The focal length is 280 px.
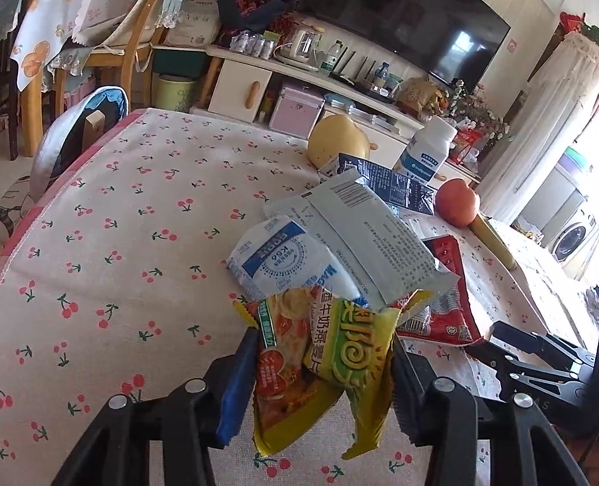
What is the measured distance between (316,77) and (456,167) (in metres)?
1.013

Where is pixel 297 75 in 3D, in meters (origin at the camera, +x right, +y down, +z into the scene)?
(-0.022, -0.805, 1.154)

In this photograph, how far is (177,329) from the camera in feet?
0.464

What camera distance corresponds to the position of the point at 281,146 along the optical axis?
0.367 metres

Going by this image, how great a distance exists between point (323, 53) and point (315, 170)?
132.2 cm

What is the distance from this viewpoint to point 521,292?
11.85 inches

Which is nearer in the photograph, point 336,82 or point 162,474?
point 162,474

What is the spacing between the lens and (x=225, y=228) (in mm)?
214

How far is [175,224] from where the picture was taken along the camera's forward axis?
198mm

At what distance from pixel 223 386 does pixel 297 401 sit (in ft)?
0.109

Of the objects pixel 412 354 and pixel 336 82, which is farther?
pixel 336 82

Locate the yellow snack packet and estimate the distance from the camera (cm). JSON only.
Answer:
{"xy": [324, 365], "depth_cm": 9.3}

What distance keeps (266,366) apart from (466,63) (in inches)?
77.91

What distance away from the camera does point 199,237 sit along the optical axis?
197 millimetres

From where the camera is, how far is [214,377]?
3.10 inches

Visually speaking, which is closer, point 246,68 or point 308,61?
point 246,68

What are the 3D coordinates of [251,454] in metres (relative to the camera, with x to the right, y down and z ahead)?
(-0.026, 0.102, 0.105)

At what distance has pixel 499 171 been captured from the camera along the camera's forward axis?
57.45 inches
